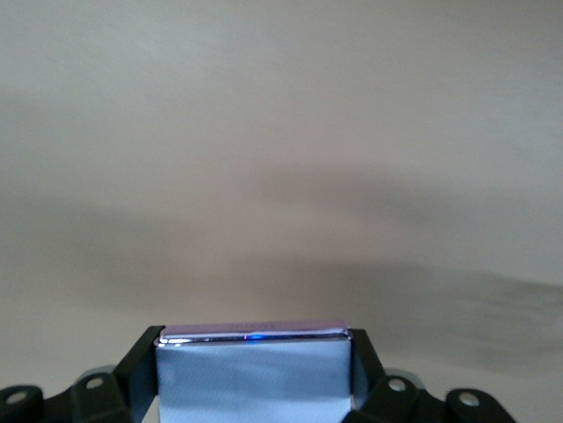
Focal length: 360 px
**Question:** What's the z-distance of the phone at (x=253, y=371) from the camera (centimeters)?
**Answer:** Roughly 13.3 centimeters.

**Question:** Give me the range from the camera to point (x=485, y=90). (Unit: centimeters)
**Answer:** Roughly 28.9 centimeters.

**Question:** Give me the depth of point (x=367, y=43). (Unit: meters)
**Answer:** Roughly 0.282 meters.

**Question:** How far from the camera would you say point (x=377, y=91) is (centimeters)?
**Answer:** Roughly 29.1 centimeters.

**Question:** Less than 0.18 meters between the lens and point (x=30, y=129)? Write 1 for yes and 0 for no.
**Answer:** 0

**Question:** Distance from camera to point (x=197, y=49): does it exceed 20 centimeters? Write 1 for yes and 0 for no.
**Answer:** 1

